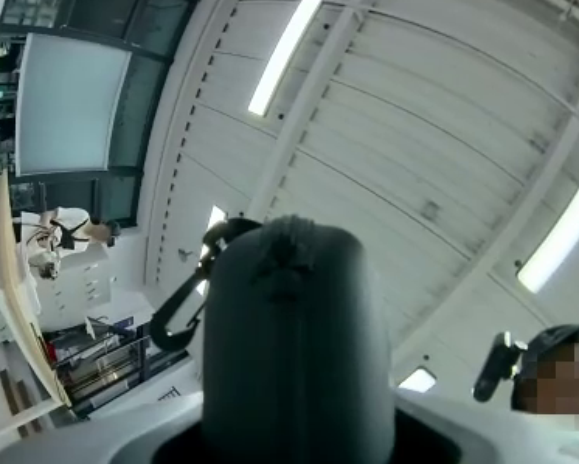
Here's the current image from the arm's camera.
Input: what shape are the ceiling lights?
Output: long thin rectangles
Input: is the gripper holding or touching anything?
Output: can't tell, no gripper contact is clearly visible
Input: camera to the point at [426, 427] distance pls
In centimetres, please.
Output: Around 5.3cm.
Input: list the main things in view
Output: dark pouch-like object, black carabiner clip, ceiling lights, white ceiling, person in an apron
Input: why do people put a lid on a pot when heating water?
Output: A lid keeps the heat in, so the water boils sooner.
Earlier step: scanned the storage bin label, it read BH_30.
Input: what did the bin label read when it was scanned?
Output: The bin label read BH_30.
